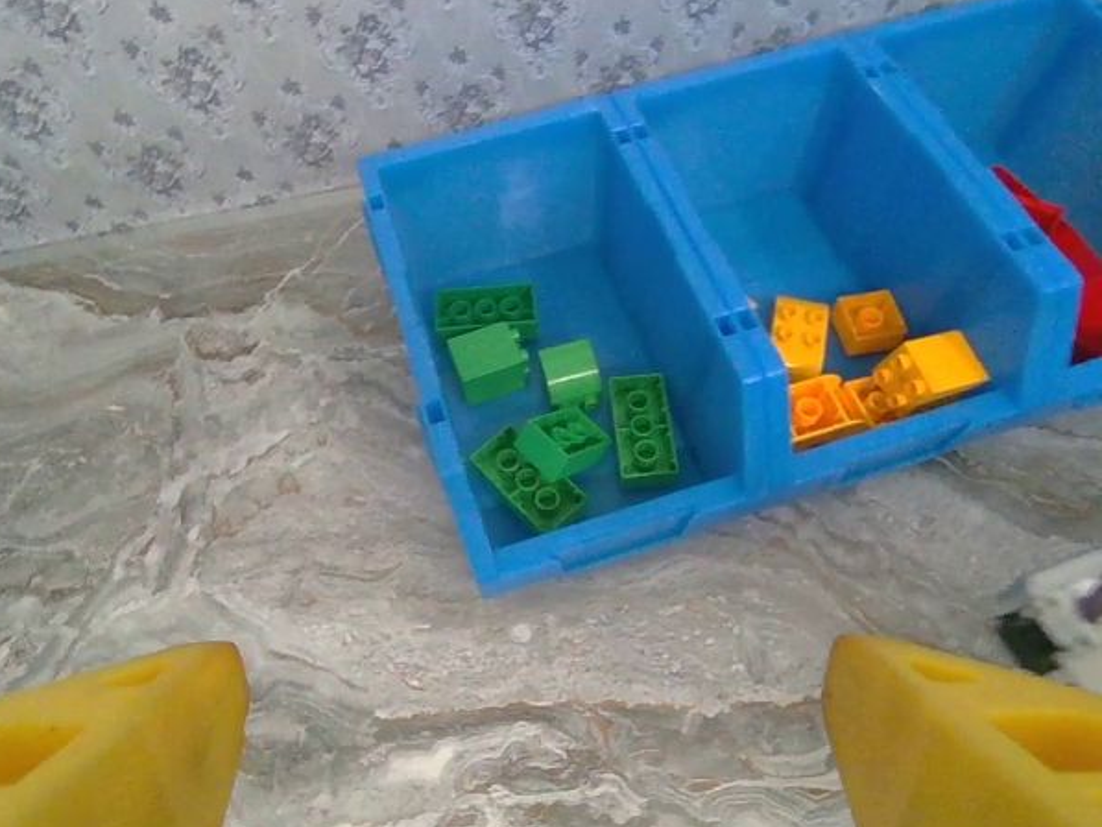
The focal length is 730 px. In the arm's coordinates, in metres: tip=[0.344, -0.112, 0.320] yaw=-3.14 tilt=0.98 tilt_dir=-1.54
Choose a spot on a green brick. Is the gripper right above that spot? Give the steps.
Green brick: pixel (562, 442)
Where the gripper would land: (561, 794)
Offset right in the image ≈ 0.004 m
Offset up in the image ≈ 0.169 m
Image right, in the arm's axes = (cos(yaw), sin(yaw)) = (cos(-3.14), sin(-3.14)) = (-1.000, -0.002)
Image up, in the arm's axes = (-sin(yaw), cos(yaw)) = (0.002, -1.000)
Move = offset right · image right + offset up · image up = 0.004 · (-1.000, -0.002) + 0.169 · (0.002, -1.000) = (-0.004, -0.169) m
New position = tip + move = (0.344, -0.112) + (-0.004, -0.169) = (0.340, -0.281) m
Length of the move = √((-0.004)² + (-0.169)²) = 0.169 m
Lined up (within 0.02 m)? 0.169 ≥ 0.02, so no
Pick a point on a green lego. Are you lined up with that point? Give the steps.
Green lego: pixel (645, 432)
Where the gripper would land: (561, 794)
Offset right in the image ≈ 0.053 m
Offset up in the image ≈ 0.187 m
Image right, in the arm's axes = (cos(yaw), sin(yaw)) = (cos(-3.14), sin(-3.14)) = (-1.000, -0.002)
Image up, in the arm's axes = (-sin(yaw), cos(yaw)) = (0.002, -1.000)
Move = offset right · image right + offset up · image up = 0.053 · (-1.000, -0.002) + 0.187 · (0.002, -1.000) = (-0.053, -0.187) m
New position = tip + move = (0.344, -0.112) + (-0.053, -0.187) = (0.291, -0.299) m
Length of the move = √((-0.053)² + (-0.187)²) = 0.194 m
Lined up (within 0.02 m)? 0.194 ≥ 0.02, so no
